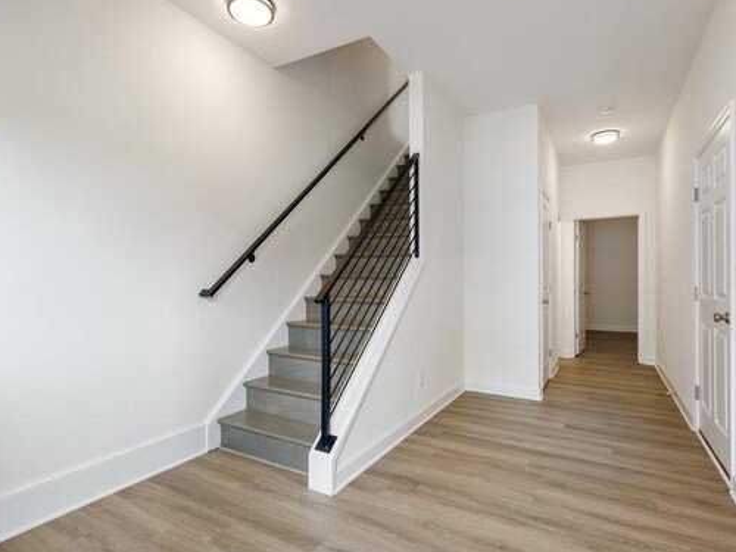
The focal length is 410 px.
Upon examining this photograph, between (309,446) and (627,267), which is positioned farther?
(627,267)

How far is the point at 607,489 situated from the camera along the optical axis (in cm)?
205

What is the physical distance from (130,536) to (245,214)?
1.92 metres

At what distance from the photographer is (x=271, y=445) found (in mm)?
2417

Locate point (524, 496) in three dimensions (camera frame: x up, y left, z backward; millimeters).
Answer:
(-1125, -800, -2006)

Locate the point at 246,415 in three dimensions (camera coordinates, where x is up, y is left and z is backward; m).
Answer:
(-0.93, 0.80, -2.71)

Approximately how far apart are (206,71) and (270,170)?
717mm

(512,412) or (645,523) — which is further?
(512,412)

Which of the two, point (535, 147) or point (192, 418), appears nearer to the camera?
point (192, 418)

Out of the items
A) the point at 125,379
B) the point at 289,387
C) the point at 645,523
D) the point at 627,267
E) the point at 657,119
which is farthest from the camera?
the point at 627,267

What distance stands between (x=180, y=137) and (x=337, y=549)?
2334 mm

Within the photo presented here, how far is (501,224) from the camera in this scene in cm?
385

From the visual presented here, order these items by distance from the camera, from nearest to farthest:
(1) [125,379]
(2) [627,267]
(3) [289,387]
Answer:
(1) [125,379]
(3) [289,387]
(2) [627,267]

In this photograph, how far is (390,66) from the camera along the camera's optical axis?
4825mm

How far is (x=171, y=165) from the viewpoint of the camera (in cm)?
245

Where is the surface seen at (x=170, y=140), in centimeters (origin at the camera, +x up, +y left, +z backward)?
(78, 114, -244)

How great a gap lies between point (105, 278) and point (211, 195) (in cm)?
83

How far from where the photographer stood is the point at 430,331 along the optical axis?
10.7 feet

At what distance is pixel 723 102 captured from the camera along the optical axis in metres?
2.22

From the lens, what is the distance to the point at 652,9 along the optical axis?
235 centimetres

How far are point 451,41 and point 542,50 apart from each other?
649 mm

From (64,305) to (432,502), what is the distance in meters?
2.01

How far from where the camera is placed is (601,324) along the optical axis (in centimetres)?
820
